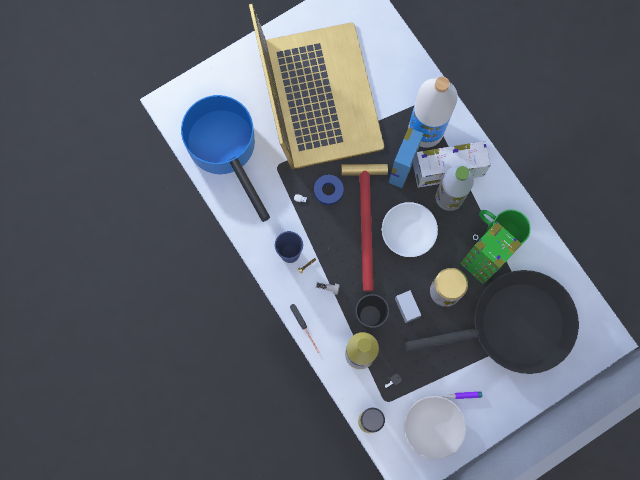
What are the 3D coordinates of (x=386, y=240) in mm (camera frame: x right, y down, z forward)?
(157, 1, 2253)

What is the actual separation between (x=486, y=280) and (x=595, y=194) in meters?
0.95

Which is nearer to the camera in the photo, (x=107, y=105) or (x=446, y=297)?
(x=446, y=297)

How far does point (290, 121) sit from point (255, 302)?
77.0cm

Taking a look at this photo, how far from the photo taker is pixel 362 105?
7.671 feet

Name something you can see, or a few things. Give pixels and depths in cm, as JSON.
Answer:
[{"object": "bowl", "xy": [409, 229], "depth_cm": 228.1}, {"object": "hammer", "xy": [366, 214], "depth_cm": 226.6}]

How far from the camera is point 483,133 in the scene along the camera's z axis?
2.34 metres

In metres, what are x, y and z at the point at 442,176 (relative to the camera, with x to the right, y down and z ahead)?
(0.288, -0.149, 2.244)

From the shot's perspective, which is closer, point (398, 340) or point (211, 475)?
point (398, 340)

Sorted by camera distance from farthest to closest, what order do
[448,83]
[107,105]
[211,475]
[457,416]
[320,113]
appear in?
[107,105] > [211,475] > [320,113] > [457,416] > [448,83]

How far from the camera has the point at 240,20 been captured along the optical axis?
311.3cm

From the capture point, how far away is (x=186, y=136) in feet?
7.54

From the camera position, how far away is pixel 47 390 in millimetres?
2859

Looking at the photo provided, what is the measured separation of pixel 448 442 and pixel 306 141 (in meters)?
0.79

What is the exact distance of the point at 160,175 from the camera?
3.00 m

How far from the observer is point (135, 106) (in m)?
3.05

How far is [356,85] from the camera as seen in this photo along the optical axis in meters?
2.35

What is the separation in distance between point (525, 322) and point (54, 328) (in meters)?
1.45
